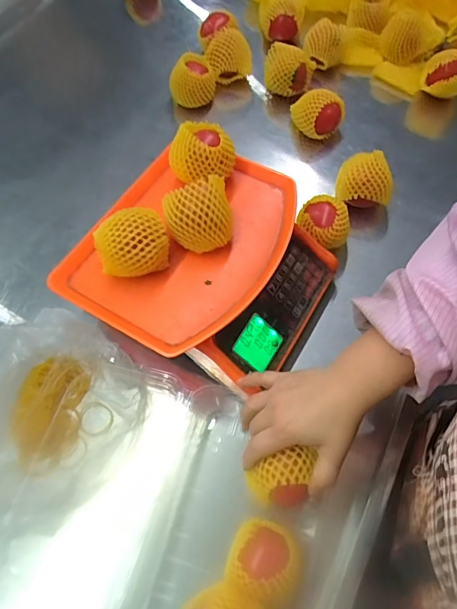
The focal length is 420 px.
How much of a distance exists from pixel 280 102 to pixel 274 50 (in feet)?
0.28

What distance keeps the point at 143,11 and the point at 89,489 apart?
0.97 metres

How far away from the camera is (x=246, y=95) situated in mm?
790

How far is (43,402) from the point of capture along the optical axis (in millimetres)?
533

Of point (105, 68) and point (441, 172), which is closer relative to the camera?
point (441, 172)

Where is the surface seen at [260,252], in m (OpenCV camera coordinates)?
(0.039, -0.064, 0.511)

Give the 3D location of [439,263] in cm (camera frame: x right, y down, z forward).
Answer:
(19.4, -3.8, 38.5)

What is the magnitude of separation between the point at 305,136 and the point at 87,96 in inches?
16.28

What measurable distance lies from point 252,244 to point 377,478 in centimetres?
40.5

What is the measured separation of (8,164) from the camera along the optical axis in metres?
0.73

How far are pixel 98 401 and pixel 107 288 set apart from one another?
0.521ft

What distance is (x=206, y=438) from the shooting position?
0.52 metres

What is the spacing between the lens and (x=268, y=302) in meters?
0.53

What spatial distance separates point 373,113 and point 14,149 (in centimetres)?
65.4

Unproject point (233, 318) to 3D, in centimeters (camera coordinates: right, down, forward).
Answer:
(0.5, 1.5, 46.8)

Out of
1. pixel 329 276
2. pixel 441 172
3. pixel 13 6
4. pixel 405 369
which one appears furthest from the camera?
pixel 13 6

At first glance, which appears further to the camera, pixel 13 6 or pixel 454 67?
pixel 13 6

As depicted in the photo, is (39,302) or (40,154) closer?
(39,302)

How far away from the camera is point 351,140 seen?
723mm

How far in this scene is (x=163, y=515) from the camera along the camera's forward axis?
47.8 centimetres

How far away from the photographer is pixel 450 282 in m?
0.36

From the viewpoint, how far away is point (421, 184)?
666mm

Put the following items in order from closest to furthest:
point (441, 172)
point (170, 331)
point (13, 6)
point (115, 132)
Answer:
point (170, 331) → point (441, 172) → point (115, 132) → point (13, 6)
